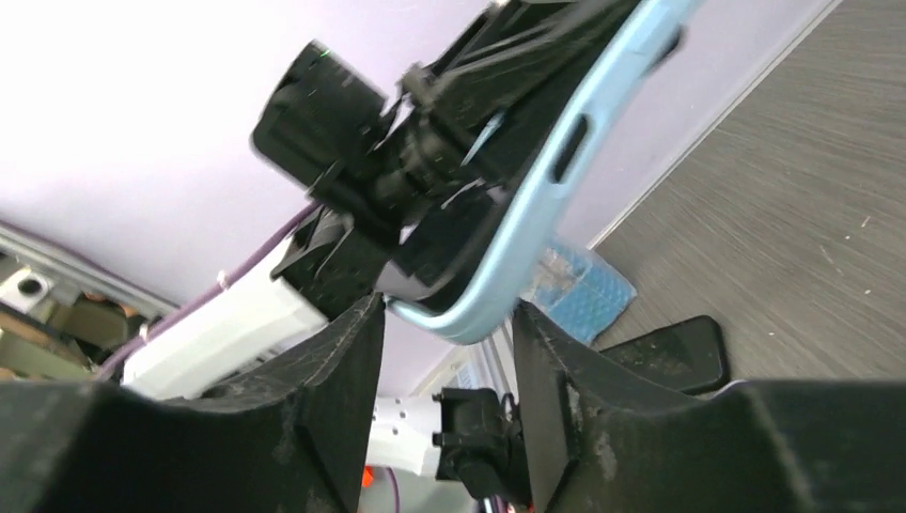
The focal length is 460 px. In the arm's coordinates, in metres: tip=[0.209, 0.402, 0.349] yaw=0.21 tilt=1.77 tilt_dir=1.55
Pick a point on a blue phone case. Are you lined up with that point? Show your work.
Blue phone case: pixel (480, 310)
Going straight down, the gripper lands: below the image
Gap right in the image ≈ 0.027 m
Gap up in the image ≈ -0.033 m (measured parallel to the ground, though from here the point appears above the landing spot)
Image right, in the arm's axes = (cos(yaw), sin(yaw)) = (cos(0.21), sin(0.21)) = (0.978, 0.208)
Image up, in the arm's axes = (-sin(yaw), cos(yaw)) = (-0.208, 0.978)
Move = gap right · image right + gap up · image up = 0.027 · (0.978, 0.208) + (-0.033) · (-0.208, 0.978) = (0.033, -0.027) m
Target = tip + move = (0.209, 0.402) + (0.033, -0.027) = (0.242, 0.375) m
Distance to move = √(0.033² + (-0.027)²) = 0.043 m
Lined up (within 0.02 m)? 0.043 ≥ 0.02, so no
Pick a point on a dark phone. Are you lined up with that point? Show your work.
Dark phone: pixel (677, 355)
Going straight down, the gripper lands: below the image
Gap right in the image ≈ -0.023 m
Gap up in the image ≈ 0.206 m
Image right, in the arm's axes = (cos(yaw), sin(yaw)) = (cos(0.21), sin(0.21)) = (0.978, 0.208)
Image up, in the arm's axes = (-sin(yaw), cos(yaw)) = (-0.208, 0.978)
Move = gap right · image right + gap up · image up = -0.023 · (0.978, 0.208) + 0.206 · (-0.208, 0.978) = (-0.065, 0.197) m
Target = tip + move = (0.209, 0.402) + (-0.065, 0.197) = (0.144, 0.599) m
Distance to move = √((-0.065)² + 0.197²) = 0.207 m
Lined up (within 0.02 m)? 0.207 ≥ 0.02, so no
